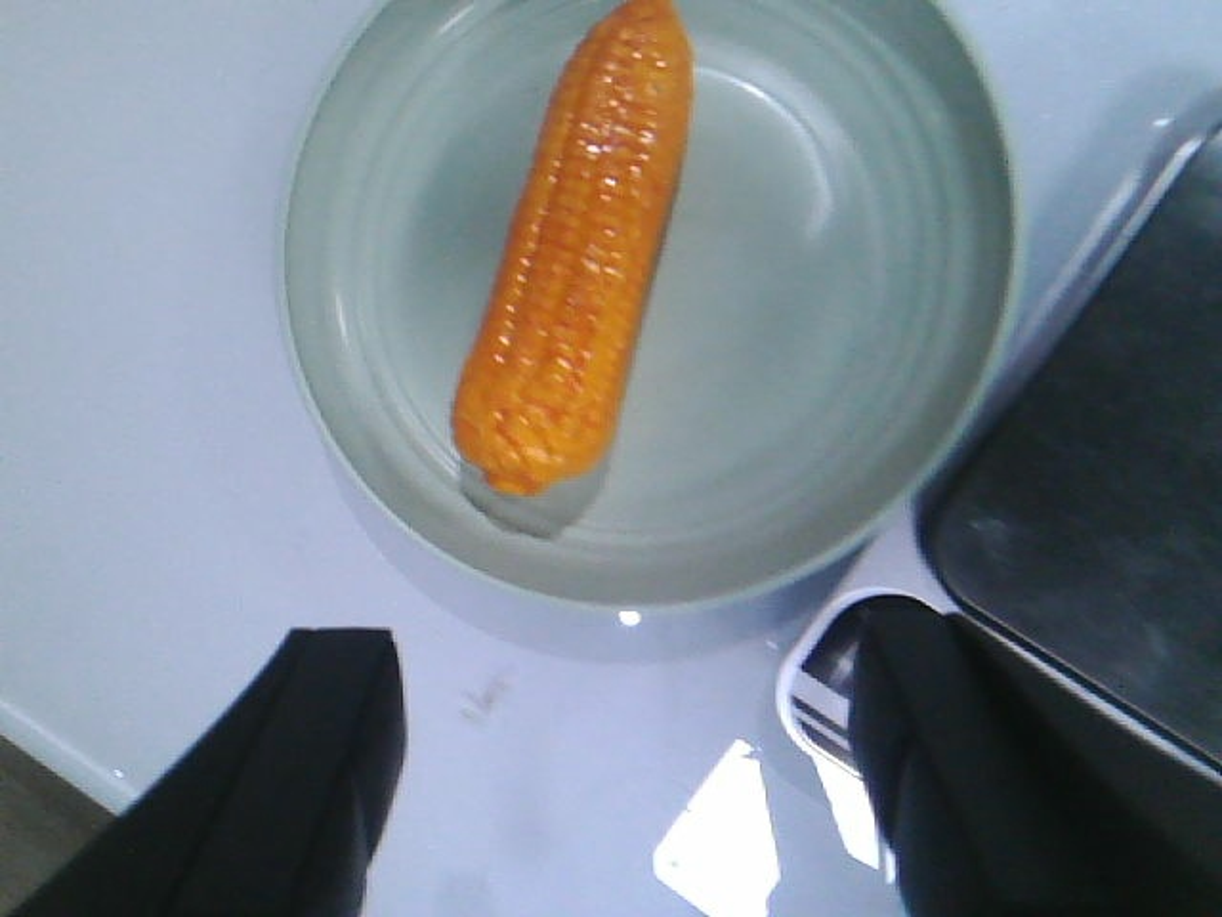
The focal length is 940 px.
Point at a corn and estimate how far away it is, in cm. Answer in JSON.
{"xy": [575, 251], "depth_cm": 23.2}
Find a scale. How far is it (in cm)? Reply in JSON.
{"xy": [1108, 480], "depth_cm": 22.8}
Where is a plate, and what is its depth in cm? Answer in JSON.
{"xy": [821, 383], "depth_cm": 26.4}
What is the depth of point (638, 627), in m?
0.279
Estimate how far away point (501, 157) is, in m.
0.273
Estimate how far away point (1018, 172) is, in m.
0.234
